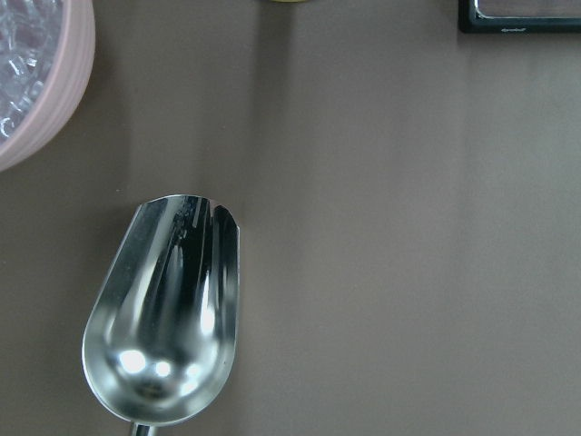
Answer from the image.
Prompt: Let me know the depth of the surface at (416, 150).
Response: 30 cm

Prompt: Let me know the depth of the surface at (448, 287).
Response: 31 cm

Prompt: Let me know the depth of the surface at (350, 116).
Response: 30 cm

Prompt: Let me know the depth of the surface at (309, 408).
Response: 31 cm

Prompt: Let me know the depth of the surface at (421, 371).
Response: 31 cm

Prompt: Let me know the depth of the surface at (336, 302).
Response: 31 cm

